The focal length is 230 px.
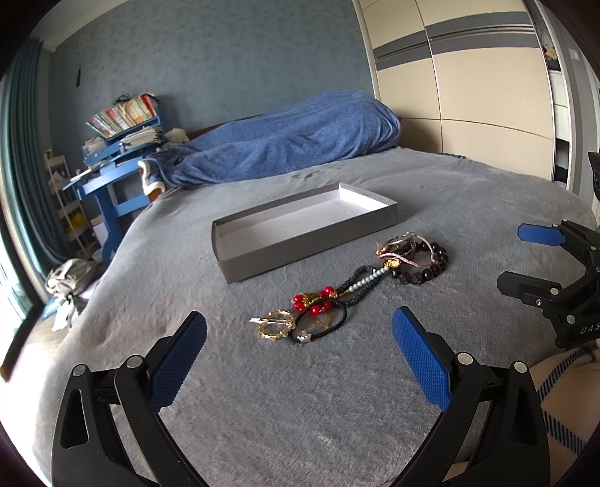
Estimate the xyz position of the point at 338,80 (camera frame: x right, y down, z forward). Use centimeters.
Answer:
(34.2, -150.4, 166.6)

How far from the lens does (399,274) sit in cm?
24.6

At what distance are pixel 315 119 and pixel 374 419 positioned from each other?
4.243ft

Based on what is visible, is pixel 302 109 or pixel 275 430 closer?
pixel 275 430

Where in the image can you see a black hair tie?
[324,318]

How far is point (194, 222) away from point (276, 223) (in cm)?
26.5

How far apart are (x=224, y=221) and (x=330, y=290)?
287mm

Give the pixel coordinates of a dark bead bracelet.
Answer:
(424, 272)

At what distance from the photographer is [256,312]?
24.2cm

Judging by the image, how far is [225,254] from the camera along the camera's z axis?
1.221 feet

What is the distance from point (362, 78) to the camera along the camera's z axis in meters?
1.702

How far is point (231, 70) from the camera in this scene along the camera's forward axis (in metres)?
1.403

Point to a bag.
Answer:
(69,279)

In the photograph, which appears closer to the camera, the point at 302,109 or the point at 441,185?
the point at 441,185

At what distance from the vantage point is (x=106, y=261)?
1341 mm

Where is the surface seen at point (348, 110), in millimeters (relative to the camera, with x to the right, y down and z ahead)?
(260, -735, 1065)

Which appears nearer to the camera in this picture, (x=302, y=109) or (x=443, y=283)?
(x=443, y=283)

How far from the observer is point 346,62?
1.593 metres

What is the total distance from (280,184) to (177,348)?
2.357 ft

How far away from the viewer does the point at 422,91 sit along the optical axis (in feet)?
4.200

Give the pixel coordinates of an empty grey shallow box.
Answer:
(300, 234)
